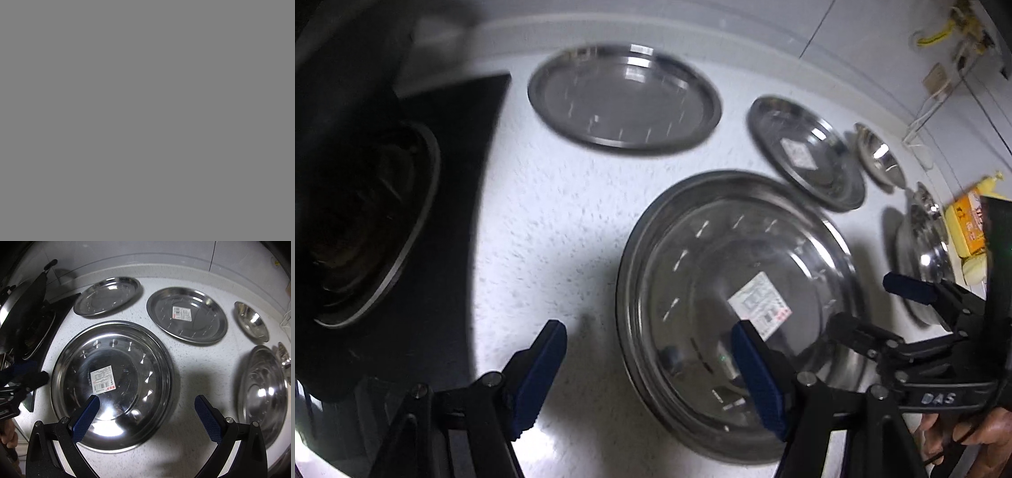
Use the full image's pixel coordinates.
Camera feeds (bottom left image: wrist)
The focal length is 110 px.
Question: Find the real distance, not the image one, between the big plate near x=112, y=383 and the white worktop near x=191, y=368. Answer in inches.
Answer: Somewhere around 5.0 inches.

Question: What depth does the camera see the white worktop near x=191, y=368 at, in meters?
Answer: 0.170 meters.

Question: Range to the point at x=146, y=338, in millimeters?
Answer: About 177 millimeters from the camera.

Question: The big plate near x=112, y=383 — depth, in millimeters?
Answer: Roughly 168 millimeters from the viewpoint.

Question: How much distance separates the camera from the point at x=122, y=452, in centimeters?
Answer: That's 12.6 centimeters.

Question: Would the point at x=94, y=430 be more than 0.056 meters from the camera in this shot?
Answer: yes

